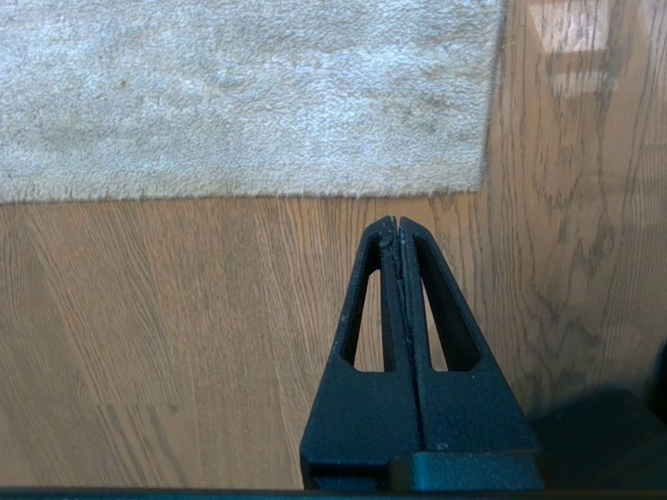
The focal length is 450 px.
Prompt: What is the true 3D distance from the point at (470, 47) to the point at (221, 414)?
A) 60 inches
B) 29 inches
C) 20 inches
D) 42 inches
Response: C

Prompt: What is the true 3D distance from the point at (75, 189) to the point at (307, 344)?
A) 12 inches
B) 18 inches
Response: A

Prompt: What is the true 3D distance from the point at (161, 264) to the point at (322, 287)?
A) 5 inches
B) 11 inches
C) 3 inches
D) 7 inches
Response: D

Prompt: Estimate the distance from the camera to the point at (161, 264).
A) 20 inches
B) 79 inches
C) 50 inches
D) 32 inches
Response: A

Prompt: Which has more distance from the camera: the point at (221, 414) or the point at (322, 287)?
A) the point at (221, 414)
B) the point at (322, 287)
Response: A

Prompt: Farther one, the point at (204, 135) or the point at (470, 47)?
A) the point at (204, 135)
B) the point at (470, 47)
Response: A

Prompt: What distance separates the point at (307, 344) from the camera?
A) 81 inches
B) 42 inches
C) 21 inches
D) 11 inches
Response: C

